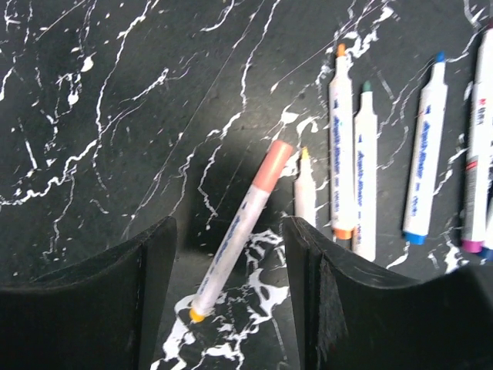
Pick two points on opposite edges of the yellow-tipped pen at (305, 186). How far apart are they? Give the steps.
Physical size: about 1.2 cm
Edge pixels: (294, 186), (315, 186)
Size in the image = 315 - 294 = 21 px
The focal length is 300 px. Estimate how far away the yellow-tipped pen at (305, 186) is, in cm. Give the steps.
Depth = focal length * physical size / size in the image = 300 * 1.2 / 21 = 17.1 cm
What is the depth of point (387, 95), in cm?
17.9
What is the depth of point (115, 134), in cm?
18.4
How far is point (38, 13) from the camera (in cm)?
17.6
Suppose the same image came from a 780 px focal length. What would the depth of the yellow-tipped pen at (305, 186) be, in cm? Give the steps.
Depth = focal length * physical size / size in the image = 780 * 1.2 / 21 = 44.6 cm
